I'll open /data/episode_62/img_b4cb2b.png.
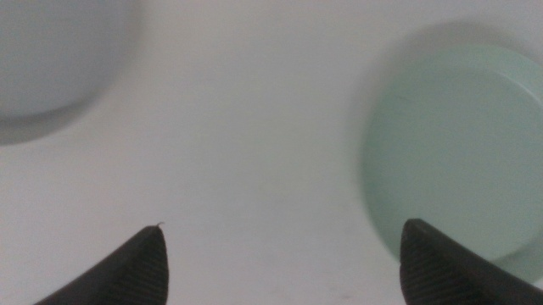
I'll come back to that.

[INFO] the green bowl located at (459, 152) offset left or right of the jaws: Right 145 millimetres.
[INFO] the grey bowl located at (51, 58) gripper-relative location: Left 157 millimetres; up 37 millimetres; forward 175 millimetres.
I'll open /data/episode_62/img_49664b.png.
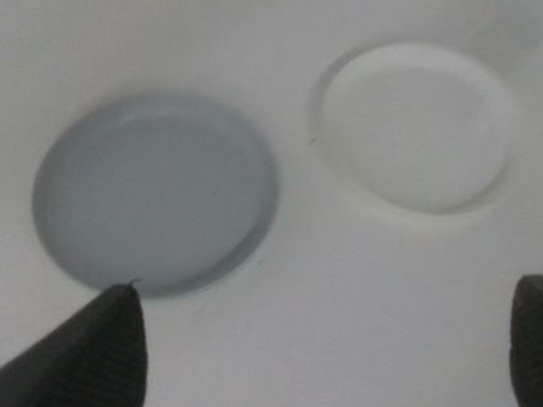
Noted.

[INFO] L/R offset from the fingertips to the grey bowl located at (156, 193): Left 127 millimetres.
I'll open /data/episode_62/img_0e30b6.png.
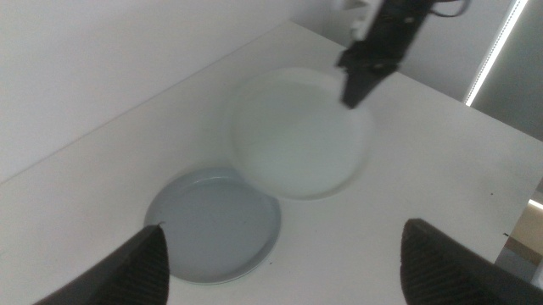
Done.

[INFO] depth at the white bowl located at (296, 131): 502 millimetres.
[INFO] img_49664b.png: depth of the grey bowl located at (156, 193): 498 millimetres.
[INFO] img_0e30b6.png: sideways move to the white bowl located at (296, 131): Right 30 millimetres.
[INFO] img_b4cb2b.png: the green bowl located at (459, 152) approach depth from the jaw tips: 184 millimetres.
